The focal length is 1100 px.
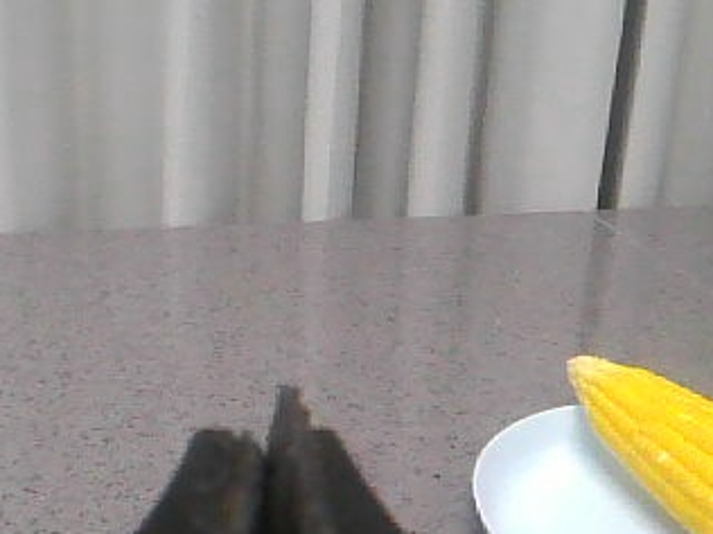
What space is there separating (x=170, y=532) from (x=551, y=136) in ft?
2.70

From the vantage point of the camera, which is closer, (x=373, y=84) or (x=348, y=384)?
(x=348, y=384)

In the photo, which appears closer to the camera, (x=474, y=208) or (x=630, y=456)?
(x=630, y=456)

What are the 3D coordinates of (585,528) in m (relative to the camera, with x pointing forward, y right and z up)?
(0.462, 0.093, -0.106)

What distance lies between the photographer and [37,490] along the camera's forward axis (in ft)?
1.53

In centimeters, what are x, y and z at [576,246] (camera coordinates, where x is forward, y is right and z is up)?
(81.1, 15.7, 1.5)

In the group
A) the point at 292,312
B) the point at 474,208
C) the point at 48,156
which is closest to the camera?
the point at 292,312

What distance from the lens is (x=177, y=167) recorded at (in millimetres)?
800

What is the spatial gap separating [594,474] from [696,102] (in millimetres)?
510

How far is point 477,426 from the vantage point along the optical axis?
0.55 meters

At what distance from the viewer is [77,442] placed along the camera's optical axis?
0.51 m

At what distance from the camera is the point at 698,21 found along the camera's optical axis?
89.5 centimetres

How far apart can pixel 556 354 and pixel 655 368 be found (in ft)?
0.17

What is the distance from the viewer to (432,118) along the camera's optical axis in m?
0.85

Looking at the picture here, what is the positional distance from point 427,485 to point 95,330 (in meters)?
0.23

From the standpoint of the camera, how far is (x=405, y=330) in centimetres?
65.4

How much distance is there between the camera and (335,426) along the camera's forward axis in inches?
21.13

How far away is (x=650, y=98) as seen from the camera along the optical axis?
90.1 centimetres

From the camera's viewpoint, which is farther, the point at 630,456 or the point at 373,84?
the point at 373,84

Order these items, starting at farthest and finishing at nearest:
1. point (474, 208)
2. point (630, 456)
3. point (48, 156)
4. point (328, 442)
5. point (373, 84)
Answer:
point (474, 208), point (373, 84), point (48, 156), point (630, 456), point (328, 442)

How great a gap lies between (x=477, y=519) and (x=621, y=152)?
515 millimetres

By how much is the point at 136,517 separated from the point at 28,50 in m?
0.41

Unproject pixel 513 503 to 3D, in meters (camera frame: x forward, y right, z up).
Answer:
(0.465, 0.064, -0.098)
